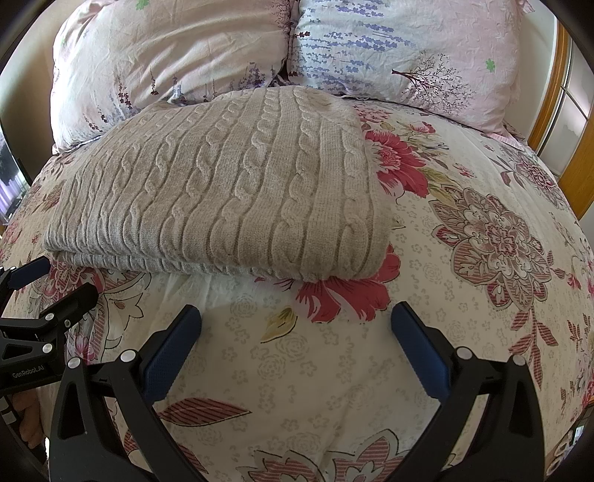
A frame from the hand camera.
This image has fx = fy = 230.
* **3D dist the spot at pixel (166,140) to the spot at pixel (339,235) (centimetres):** 12.6
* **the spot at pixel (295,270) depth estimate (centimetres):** 9.9
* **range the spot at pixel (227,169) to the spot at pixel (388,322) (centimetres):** 11.7
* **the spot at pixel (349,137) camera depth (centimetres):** 13.4
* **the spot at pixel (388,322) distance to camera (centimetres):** 10.5
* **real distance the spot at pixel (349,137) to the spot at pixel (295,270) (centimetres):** 9.3
